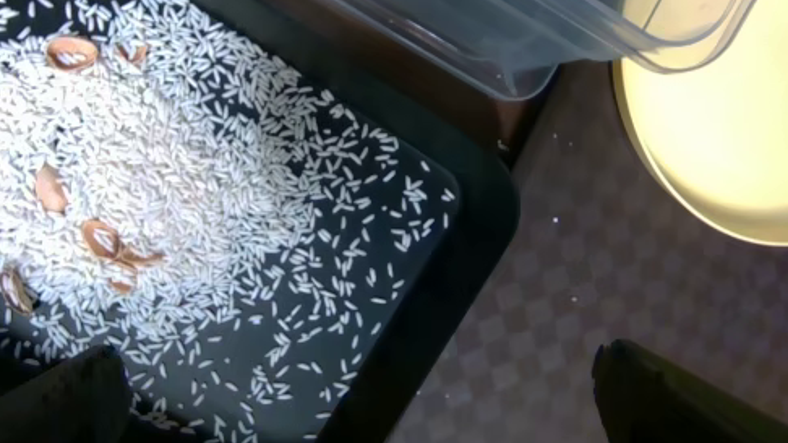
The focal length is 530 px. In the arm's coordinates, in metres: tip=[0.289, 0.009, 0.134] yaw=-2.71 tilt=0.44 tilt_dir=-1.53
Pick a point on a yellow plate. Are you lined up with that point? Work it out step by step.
Yellow plate: pixel (751, 125)
Where the gripper would land: (298, 243)
Error right in the image ≈ 0.227 m
Error up in the image ≈ 0.057 m
Image right, in the arm's axes = (cos(yaw), sin(yaw)) = (cos(-2.71), sin(-2.71)) = (-0.908, -0.418)
Image up, in the arm's axes = (-sin(yaw), cos(yaw)) = (0.418, -0.908)
Move = error right * image right + error up * image up = 0.227 * (-0.908, -0.418) + 0.057 * (0.418, -0.908) = (-0.182, -0.147) m
Goal = tip + move = (0.289, 0.009) + (-0.182, -0.147) = (0.107, -0.138) m
Length of the move = sqrt((-0.182)^2 + (-0.147)^2) = 0.234 m
Lined up (within 0.02 m)? 0.234 >= 0.02, so no
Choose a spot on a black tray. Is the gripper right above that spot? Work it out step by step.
Black tray: pixel (420, 328)
Where the gripper would land: (298, 243)
Error right in the image ≈ 0.054 m
Error up in the image ≈ -0.037 m
Image right, in the arm's axes = (cos(yaw), sin(yaw)) = (cos(-2.71), sin(-2.71)) = (-0.908, -0.418)
Image up, in the arm's axes = (-sin(yaw), cos(yaw)) = (0.418, -0.908)
Move = error right * image right + error up * image up = 0.054 * (-0.908, -0.418) + (-0.037) * (0.418, -0.908) = (-0.064, 0.011) m
Goal = tip + move = (0.289, 0.009) + (-0.064, 0.011) = (0.225, 0.020) m
Length of the move = sqrt((-0.064)^2 + 0.011^2) = 0.065 m
Lined up (within 0.02 m)? 0.065 >= 0.02, so no
